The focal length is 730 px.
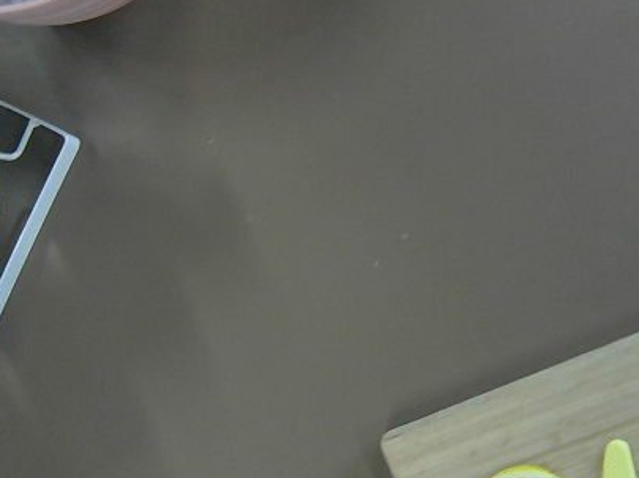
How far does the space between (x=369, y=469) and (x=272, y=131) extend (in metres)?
0.200

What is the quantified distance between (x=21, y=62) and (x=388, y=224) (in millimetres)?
251

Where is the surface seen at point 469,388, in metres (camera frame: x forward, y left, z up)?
(0.398, -0.082, -0.082)

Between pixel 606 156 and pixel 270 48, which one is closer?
pixel 606 156

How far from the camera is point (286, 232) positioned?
1.396 feet

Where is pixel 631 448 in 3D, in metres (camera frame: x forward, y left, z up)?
(0.365, -0.159, -0.107)

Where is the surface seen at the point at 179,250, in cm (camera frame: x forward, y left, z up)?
(43.8, 8.2, -0.7)

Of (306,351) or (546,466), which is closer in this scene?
(546,466)

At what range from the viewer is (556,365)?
1.259ft

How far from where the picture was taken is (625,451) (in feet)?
1.194

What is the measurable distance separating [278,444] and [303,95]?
0.659ft

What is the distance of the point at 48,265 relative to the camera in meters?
0.454

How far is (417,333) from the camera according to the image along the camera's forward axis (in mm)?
406

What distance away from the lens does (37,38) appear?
1.530 ft

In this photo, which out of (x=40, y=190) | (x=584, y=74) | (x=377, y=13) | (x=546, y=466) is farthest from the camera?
(x=40, y=190)

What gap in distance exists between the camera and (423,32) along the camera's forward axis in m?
0.418

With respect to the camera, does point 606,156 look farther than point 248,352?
No

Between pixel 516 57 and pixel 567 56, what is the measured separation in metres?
0.027

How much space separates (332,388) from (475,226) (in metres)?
0.122

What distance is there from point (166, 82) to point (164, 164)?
50 mm

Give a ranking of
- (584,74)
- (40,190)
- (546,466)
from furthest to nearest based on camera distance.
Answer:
1. (40,190)
2. (584,74)
3. (546,466)

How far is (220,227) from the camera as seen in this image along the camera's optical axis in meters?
0.434

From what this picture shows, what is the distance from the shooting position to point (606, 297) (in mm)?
387
